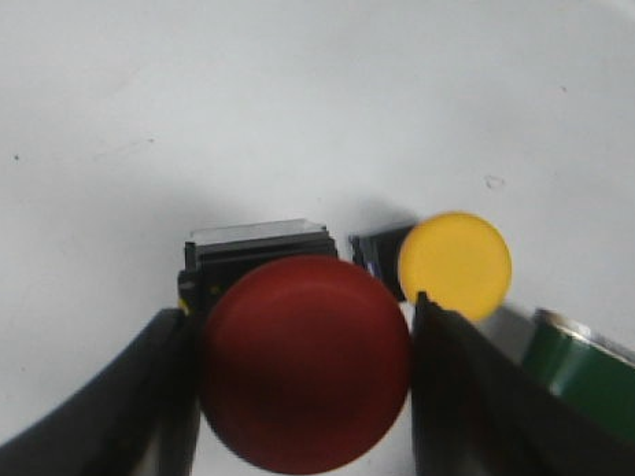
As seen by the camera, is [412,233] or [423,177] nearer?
[412,233]

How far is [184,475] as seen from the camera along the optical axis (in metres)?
0.11

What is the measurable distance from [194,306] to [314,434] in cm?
4.8

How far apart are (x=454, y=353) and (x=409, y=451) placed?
0.20 meters

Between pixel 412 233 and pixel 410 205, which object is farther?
pixel 410 205

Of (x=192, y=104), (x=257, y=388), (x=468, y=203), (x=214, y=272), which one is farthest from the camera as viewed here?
(x=468, y=203)

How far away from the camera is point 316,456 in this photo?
0.12 m

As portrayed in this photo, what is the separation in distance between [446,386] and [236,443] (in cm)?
3.7

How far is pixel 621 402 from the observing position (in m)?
0.23

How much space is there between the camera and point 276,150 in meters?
0.28

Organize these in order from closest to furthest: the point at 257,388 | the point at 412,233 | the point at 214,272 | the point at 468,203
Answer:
the point at 257,388 → the point at 214,272 → the point at 412,233 → the point at 468,203

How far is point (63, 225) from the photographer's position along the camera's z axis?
267 mm

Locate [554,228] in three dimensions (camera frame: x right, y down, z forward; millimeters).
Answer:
(106, -5, 305)

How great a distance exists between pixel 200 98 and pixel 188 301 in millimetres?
144

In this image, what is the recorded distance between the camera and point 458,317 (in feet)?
0.39

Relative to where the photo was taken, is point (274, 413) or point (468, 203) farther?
point (468, 203)

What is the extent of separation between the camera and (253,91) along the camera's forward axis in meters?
0.28

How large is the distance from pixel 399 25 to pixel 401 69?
19 mm

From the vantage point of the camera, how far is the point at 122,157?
27.1 cm

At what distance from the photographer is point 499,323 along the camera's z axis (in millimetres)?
301

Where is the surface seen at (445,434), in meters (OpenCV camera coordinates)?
(0.019, 0.030, 0.106)

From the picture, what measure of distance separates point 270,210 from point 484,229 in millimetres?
97

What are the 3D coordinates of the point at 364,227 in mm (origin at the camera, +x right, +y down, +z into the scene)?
(20, -5, 289)
